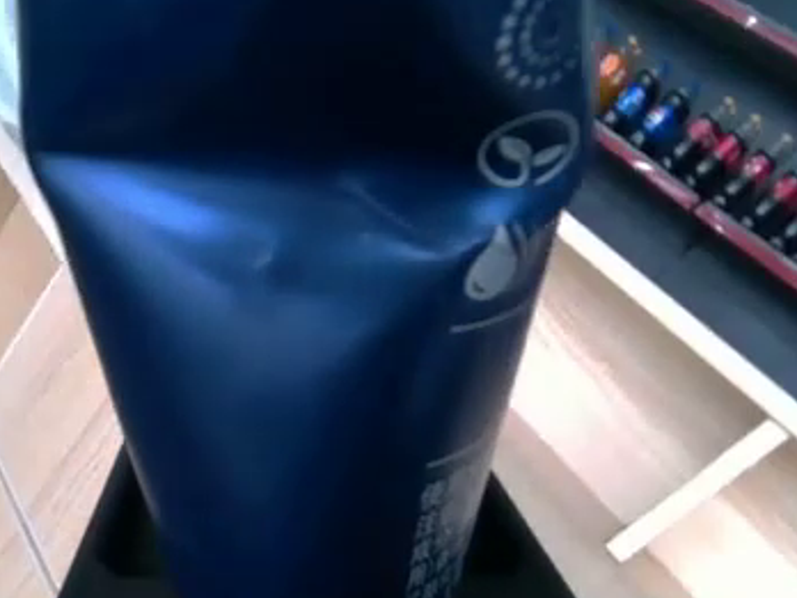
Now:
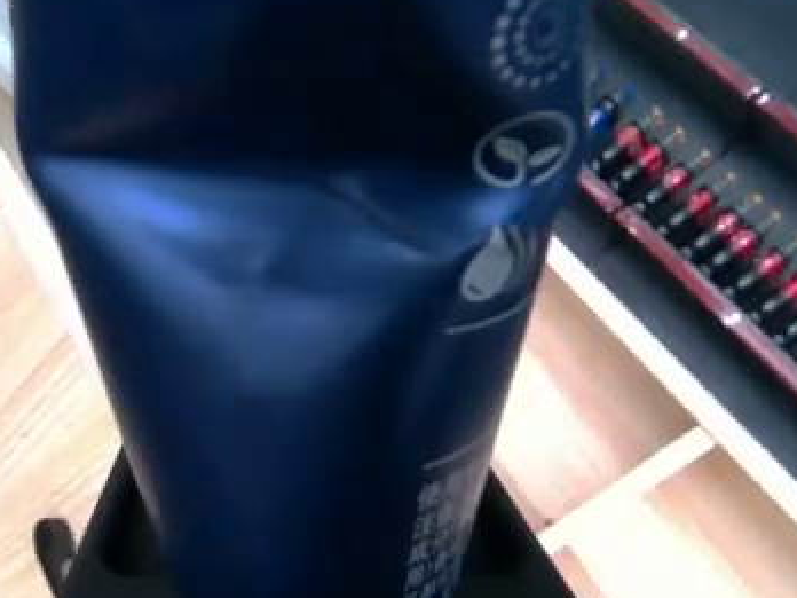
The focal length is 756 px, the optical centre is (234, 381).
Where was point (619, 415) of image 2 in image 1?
[690, 414]
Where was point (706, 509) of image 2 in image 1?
[793, 505]
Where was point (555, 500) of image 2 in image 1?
[627, 499]
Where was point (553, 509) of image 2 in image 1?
[625, 509]
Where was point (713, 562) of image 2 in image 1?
out of view
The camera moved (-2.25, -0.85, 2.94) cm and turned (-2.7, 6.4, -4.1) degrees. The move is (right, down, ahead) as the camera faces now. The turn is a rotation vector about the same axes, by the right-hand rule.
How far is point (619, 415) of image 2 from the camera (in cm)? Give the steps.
Match in image 1: (690, 414)
Lens distortion: small
Without the rotation = (690, 414) rotated by (2.7, -6.4, 4.1) degrees = (579, 405)
Shift in x = 579 − 619 = -40 px
Pixels from centre = 579 − 234 = 345 px
Depth = (focal length × move right − pixels from centre × move ahead) ÷ shift = (756 × (-2.25) − 345 × 2.94) ÷ (-40) = (-1701 − 1014.3) ÷ (-40) = -2715.3 ÷ (-40) = 67.9 cm
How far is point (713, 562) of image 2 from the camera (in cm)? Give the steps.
Match in image 1: out of view, so can't triangulate
Estimated depth ≈ 61.9 cm
